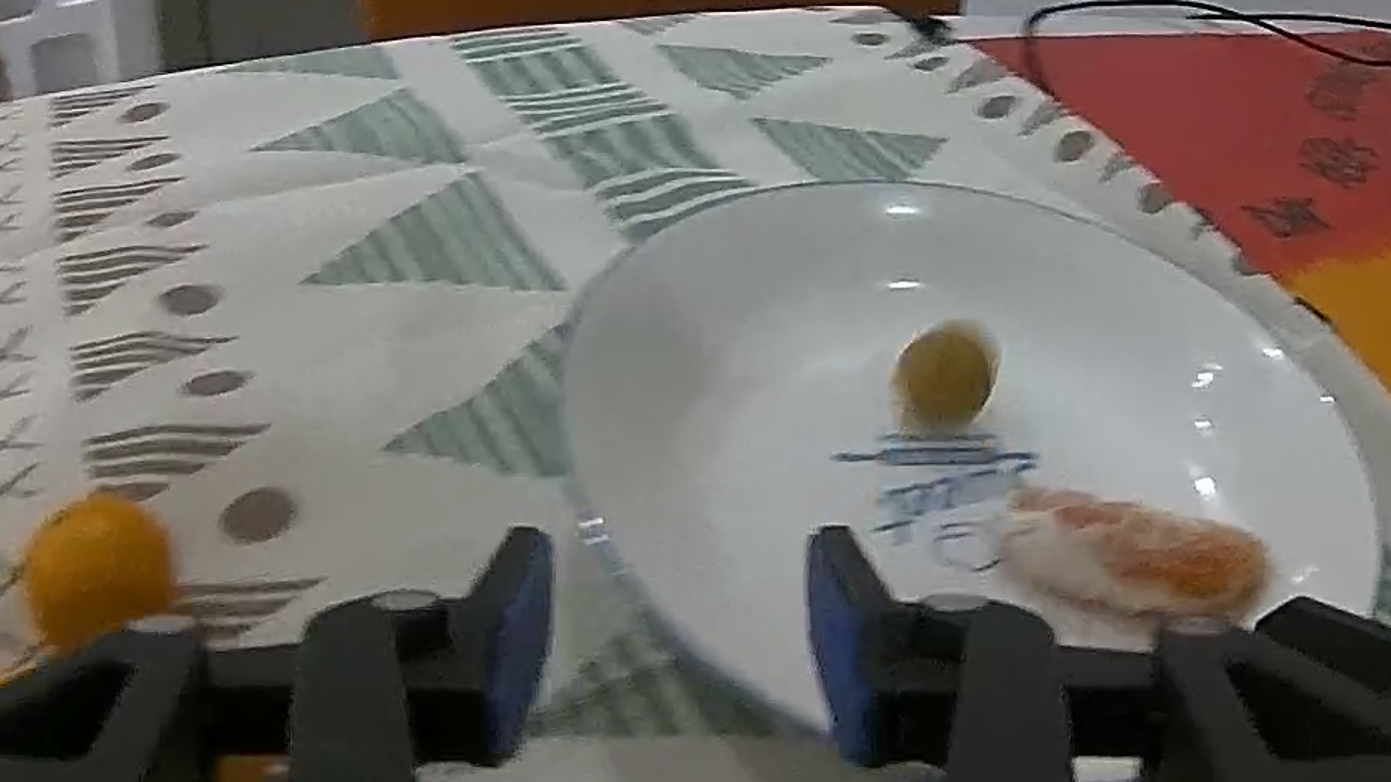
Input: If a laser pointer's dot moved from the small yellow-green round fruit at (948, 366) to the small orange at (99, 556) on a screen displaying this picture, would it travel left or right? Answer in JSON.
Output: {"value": "left"}
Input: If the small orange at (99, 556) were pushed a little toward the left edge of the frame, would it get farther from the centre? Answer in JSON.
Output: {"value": "yes"}
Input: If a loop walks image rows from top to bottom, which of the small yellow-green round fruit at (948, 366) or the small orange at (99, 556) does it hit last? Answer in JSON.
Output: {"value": "the small orange"}
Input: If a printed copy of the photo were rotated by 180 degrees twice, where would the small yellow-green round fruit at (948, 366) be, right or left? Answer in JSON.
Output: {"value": "right"}
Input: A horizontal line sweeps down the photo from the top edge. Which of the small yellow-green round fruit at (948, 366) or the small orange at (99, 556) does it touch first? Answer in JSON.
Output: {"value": "the small yellow-green round fruit"}
